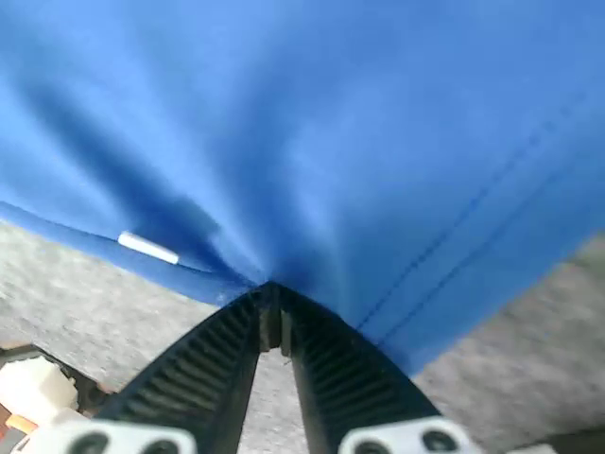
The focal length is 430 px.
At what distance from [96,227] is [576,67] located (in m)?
0.130

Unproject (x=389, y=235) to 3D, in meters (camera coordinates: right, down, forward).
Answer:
(0.019, 0.002, 0.102)

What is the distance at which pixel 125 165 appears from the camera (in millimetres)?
116

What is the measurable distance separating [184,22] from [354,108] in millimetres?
38

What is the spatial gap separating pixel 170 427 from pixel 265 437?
0.435 ft

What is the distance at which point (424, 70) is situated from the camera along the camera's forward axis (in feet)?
0.247

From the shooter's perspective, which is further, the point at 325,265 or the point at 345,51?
the point at 325,265

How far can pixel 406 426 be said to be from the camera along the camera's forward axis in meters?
0.077

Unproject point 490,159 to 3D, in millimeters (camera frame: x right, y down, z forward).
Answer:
(34, -13, 82)

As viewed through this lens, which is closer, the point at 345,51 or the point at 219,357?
the point at 345,51

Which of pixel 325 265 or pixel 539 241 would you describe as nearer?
pixel 539 241

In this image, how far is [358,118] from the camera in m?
0.086

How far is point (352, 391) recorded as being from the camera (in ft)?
0.296

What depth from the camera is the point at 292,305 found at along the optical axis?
0.119 m

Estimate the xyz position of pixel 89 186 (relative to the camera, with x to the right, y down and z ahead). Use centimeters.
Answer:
(-6.4, -1.2, 12.3)

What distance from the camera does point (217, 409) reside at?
0.085 meters

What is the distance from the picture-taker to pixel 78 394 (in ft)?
0.764

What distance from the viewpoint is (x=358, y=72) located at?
0.080m

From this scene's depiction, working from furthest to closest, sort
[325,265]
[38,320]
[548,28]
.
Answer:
[38,320] > [325,265] > [548,28]

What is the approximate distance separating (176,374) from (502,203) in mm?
77

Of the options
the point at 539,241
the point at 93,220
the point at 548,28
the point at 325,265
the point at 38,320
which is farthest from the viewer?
the point at 38,320

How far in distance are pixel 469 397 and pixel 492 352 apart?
24 mm

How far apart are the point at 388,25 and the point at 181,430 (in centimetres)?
7.9
